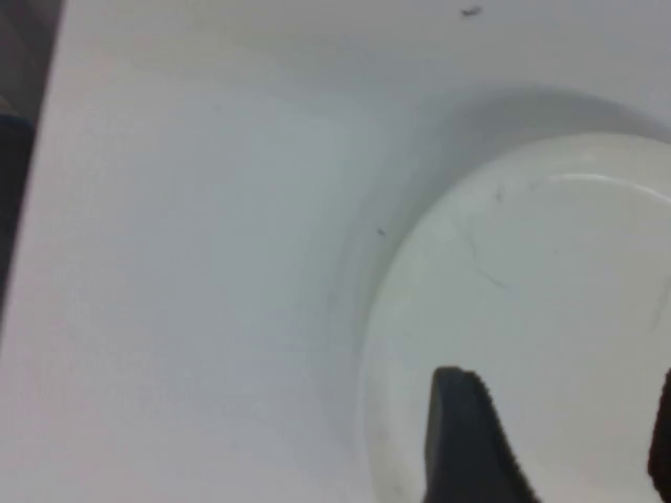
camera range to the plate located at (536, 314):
28.6 cm
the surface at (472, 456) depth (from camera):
8.3 cm
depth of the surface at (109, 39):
26.8 cm
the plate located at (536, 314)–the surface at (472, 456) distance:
21.5 cm
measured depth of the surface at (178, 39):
27.3 cm
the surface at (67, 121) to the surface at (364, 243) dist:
13.2 cm
